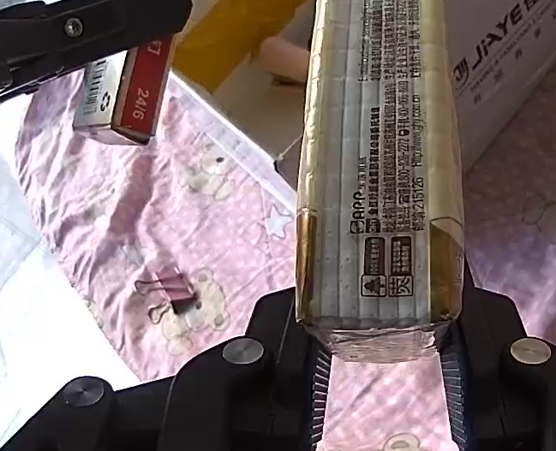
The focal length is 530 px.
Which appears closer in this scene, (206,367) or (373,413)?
(206,367)

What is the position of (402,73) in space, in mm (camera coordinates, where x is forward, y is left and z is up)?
(85, -21, 26)

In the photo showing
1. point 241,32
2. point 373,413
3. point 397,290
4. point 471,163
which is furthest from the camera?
point 241,32

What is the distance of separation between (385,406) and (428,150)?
9.15 inches

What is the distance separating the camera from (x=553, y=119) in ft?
1.005

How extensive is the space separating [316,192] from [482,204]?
0.837 feet

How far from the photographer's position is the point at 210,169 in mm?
443

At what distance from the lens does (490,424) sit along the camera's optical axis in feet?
0.229

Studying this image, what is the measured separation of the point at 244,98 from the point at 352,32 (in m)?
0.368

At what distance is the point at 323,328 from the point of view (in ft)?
0.257

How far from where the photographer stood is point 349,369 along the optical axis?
30.0 cm

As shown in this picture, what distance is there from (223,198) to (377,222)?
0.348 meters

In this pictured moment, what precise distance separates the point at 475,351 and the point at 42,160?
0.604 meters

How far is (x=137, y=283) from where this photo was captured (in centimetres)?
41.0

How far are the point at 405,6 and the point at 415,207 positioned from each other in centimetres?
4.0

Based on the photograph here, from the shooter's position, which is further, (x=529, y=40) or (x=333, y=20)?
(x=529, y=40)

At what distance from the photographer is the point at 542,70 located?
12.30 inches

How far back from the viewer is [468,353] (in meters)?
0.082

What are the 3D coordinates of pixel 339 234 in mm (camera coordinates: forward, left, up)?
(79, -9, -1)

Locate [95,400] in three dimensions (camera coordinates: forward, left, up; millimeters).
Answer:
(78, 29, -28)

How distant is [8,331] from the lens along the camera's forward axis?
2.013 meters

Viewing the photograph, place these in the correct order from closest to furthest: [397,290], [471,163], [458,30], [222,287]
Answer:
[397,290] < [458,30] < [471,163] < [222,287]

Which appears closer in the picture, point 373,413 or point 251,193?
point 373,413
